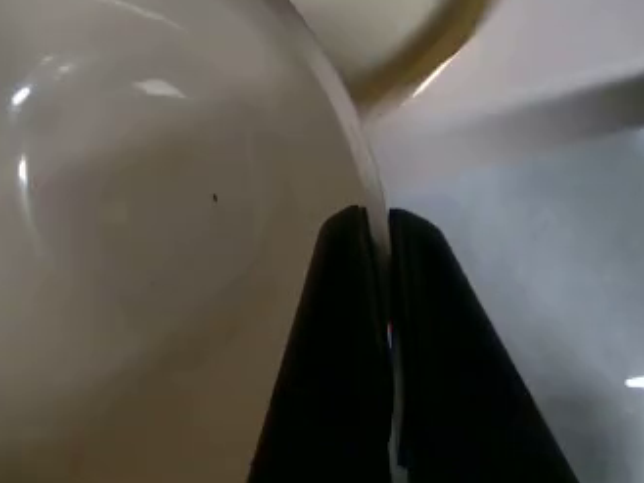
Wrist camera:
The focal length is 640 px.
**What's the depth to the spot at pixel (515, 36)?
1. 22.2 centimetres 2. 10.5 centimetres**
1. 22.2 centimetres

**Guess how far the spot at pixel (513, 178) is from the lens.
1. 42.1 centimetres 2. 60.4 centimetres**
2. 60.4 centimetres

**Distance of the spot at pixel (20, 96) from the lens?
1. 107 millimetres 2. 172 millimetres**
2. 172 millimetres

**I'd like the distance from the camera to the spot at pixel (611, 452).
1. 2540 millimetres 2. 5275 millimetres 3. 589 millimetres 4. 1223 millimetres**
3. 589 millimetres

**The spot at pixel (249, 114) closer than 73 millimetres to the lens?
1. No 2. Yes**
1. No

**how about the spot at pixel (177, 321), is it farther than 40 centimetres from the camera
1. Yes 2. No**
2. No

